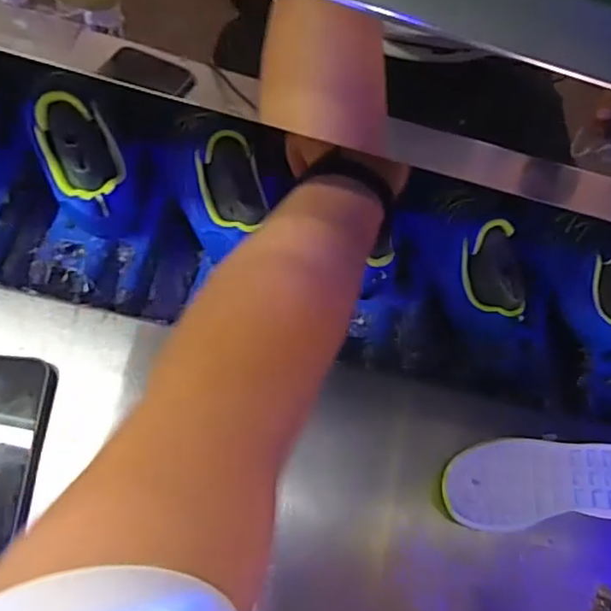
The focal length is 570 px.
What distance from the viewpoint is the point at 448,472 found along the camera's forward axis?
1.605 feet

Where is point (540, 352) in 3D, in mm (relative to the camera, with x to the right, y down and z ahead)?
(269, 54, 621)

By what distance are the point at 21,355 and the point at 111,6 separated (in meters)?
0.476

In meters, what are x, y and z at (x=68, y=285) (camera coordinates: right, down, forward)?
(-0.220, -0.017, 0.582)

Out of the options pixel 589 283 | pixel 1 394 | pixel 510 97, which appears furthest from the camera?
pixel 510 97

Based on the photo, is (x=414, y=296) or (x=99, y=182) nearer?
(x=99, y=182)

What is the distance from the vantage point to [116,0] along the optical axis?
762 millimetres

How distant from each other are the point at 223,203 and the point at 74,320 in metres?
0.165

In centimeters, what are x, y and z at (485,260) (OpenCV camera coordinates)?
(17.5, -4.3, 53.6)

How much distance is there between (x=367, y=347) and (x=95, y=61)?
0.403 metres

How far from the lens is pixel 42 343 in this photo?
522 millimetres

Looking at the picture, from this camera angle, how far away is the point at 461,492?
486 millimetres

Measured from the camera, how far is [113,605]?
187 millimetres

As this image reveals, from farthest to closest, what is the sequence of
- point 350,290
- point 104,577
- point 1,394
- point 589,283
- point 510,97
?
point 510,97, point 589,283, point 1,394, point 350,290, point 104,577

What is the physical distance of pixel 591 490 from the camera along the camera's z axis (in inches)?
19.59

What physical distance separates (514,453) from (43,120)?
0.510 metres

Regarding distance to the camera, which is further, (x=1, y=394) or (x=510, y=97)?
(x=510, y=97)

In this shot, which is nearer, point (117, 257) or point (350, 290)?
point (350, 290)

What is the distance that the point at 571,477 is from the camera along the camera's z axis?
1.638 ft

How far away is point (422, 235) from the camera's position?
1.992 ft

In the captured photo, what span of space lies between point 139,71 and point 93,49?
0.180ft

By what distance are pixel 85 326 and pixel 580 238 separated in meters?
0.491

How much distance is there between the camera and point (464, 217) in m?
0.598
